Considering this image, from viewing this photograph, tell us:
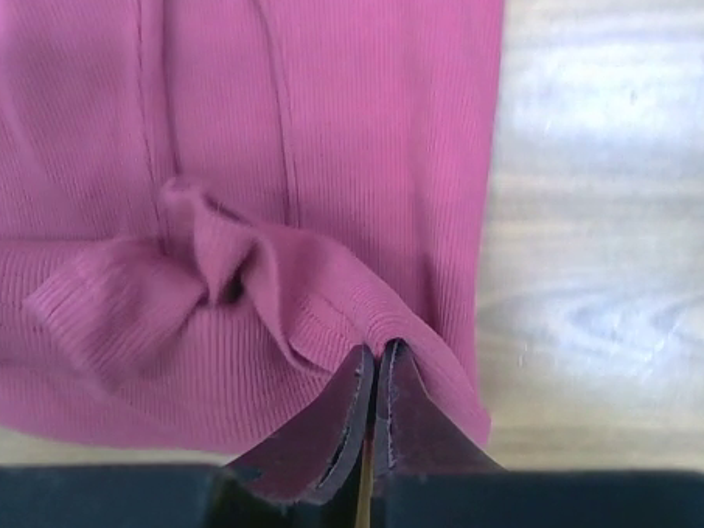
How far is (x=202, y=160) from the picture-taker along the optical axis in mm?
216

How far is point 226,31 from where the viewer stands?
20.8 centimetres

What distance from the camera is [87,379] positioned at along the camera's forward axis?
0.177 metres

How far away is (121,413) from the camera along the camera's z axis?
0.197 metres

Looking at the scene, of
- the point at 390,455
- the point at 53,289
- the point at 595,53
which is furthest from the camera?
the point at 595,53

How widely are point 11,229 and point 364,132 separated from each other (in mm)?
130

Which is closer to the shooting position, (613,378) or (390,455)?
(390,455)

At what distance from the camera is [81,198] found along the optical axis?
21.9 cm

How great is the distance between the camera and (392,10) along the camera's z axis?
7.82 inches

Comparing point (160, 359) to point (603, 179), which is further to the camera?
point (603, 179)

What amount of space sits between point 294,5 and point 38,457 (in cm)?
20.0

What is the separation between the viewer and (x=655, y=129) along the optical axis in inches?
7.95

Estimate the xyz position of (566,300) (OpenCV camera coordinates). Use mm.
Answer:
(77, 13, 216)

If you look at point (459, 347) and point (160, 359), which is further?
point (459, 347)

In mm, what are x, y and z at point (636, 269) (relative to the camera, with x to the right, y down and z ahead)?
(101, 2, 211)

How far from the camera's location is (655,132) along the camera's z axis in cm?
20.2

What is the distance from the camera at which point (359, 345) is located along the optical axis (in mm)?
147

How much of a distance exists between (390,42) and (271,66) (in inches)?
1.59

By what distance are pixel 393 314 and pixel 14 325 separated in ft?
0.331

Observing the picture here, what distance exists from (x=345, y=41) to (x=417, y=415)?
0.143m

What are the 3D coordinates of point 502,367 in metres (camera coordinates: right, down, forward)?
(0.056, 0.038, 0.223)

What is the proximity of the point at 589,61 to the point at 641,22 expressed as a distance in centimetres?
2.0

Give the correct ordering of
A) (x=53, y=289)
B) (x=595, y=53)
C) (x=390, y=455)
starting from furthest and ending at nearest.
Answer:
(x=595, y=53)
(x=53, y=289)
(x=390, y=455)
